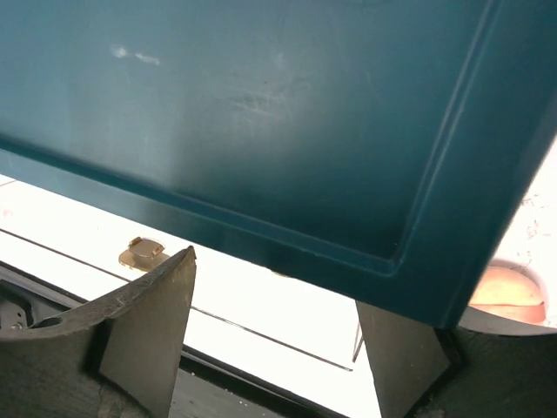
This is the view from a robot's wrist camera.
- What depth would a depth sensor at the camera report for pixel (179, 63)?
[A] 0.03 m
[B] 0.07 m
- [B] 0.07 m
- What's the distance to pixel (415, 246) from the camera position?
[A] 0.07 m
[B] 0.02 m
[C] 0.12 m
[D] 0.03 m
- [A] 0.07 m
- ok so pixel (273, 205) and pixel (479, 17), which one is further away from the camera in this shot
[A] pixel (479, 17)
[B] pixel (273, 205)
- [B] pixel (273, 205)
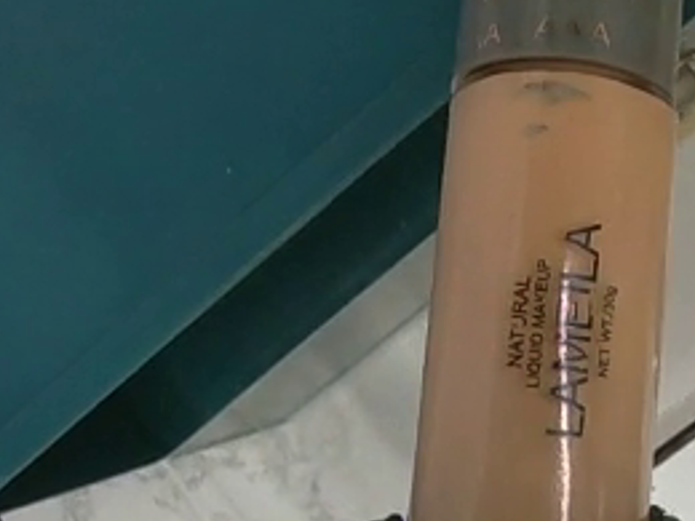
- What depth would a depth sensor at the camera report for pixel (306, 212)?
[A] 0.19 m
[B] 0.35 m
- [A] 0.19 m
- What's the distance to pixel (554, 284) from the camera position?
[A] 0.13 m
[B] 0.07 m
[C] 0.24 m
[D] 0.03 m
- [A] 0.13 m
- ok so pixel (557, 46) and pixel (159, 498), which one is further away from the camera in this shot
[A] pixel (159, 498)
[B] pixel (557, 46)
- [A] pixel (159, 498)
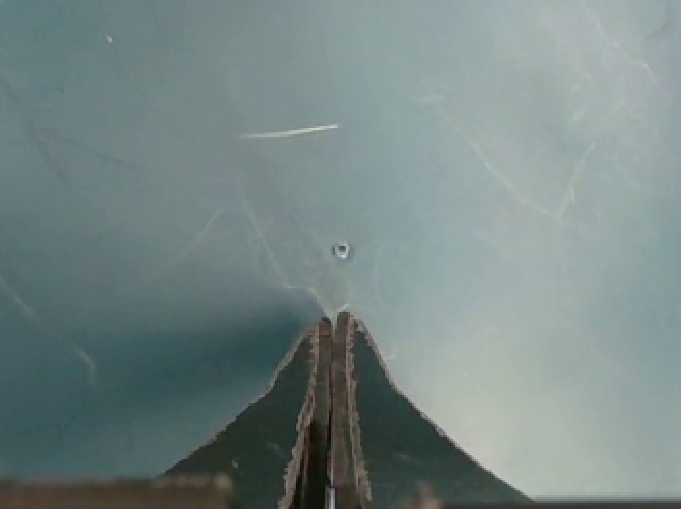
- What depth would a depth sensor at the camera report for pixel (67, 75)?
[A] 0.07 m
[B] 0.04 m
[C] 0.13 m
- [C] 0.13 m
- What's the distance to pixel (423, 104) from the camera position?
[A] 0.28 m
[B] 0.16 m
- [B] 0.16 m
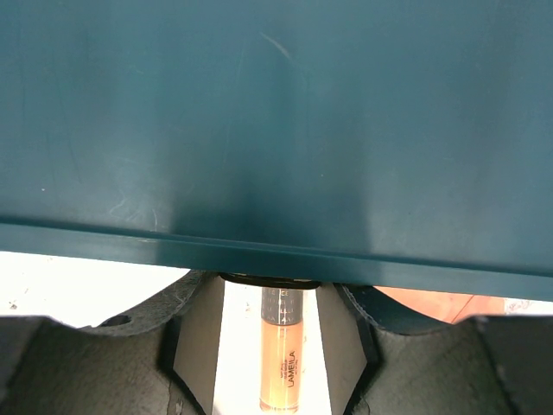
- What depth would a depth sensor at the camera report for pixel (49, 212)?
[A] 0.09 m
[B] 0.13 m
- [A] 0.09 m
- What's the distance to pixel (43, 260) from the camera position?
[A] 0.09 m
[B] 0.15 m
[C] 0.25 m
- [C] 0.25 m
